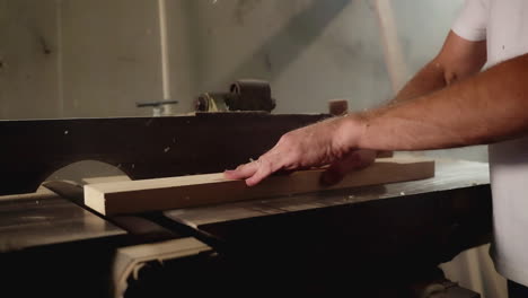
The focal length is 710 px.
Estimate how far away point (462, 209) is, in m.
1.09
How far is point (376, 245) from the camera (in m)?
0.98
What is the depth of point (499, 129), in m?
0.86
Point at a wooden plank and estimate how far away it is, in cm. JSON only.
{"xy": [237, 191], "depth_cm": 100.3}
